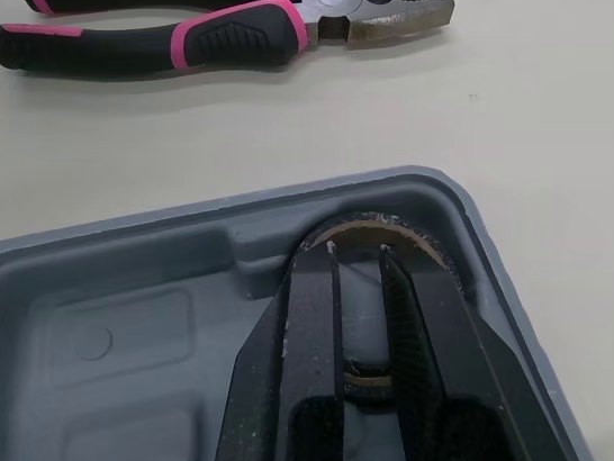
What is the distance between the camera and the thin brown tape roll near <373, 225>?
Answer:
10.4 cm
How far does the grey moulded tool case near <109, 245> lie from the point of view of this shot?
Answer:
10.4 cm
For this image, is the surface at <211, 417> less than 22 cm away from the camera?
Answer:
yes
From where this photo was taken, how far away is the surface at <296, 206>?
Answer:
10.7 cm
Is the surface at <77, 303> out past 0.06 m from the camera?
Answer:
yes
